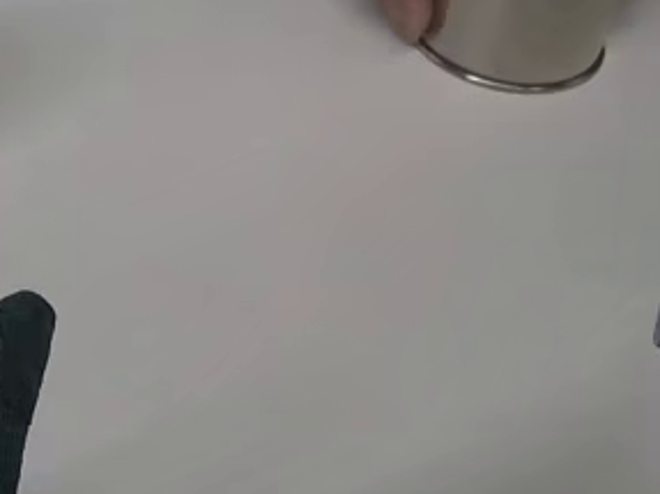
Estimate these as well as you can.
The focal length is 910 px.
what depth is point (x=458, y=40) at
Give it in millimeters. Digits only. 276
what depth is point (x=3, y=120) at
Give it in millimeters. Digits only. 233
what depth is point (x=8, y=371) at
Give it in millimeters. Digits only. 89
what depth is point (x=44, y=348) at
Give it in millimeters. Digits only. 102
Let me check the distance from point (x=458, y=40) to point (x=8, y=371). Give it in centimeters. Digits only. 21.4
